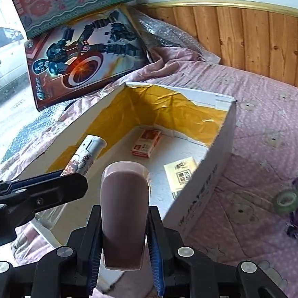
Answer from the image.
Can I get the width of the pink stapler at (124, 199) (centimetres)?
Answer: 2.1 centimeters
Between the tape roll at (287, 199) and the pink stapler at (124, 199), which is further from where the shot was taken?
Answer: The tape roll
